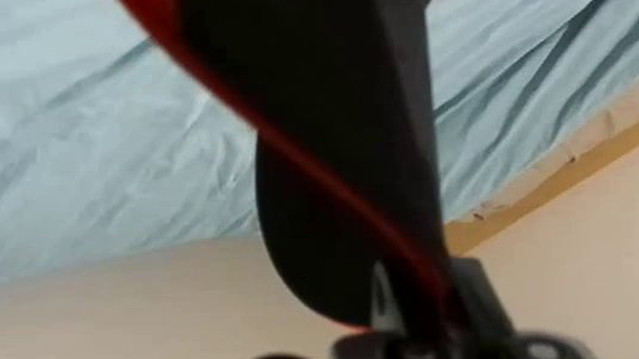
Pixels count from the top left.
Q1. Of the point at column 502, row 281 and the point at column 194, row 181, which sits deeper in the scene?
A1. The point at column 502, row 281.

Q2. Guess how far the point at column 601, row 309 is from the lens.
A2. 1.72 meters.

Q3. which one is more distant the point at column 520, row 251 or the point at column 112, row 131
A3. The point at column 520, row 251.

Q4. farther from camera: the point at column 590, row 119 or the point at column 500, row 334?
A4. The point at column 590, row 119.

